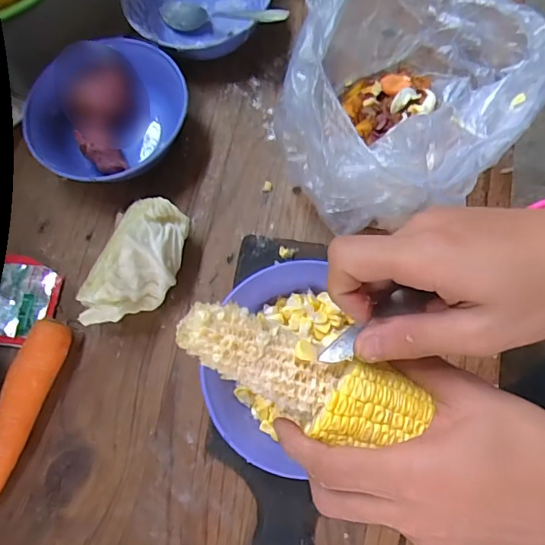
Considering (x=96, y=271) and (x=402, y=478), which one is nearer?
(x=402, y=478)

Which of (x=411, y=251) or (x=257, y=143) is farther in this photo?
(x=257, y=143)

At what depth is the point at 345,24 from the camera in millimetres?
450

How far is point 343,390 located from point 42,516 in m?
0.295

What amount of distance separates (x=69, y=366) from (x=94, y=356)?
0.024m

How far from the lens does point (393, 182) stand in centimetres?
31.0

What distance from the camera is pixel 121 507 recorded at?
1.221 ft

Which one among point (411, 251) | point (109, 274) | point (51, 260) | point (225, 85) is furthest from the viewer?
point (225, 85)

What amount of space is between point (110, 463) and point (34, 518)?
7.4 cm

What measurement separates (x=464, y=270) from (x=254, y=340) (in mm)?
104

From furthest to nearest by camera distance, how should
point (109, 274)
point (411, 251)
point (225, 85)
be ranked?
1. point (225, 85)
2. point (109, 274)
3. point (411, 251)

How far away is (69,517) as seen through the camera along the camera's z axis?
14.83 inches

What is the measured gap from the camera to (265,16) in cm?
44.6

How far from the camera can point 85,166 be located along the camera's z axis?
45.9 centimetres

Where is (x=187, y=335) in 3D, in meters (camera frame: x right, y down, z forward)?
(-0.043, 0.032, 0.239)

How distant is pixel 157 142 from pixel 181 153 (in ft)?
0.092

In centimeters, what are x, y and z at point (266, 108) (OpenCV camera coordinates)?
(-0.6, -16.4, 47.8)

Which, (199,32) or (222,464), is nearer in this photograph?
(222,464)

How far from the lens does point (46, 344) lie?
390mm

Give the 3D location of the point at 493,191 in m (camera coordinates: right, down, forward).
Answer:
(0.199, -0.073, 0.429)

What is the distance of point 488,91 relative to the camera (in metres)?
0.376

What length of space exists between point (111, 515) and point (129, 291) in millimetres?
175

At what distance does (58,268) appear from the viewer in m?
0.443
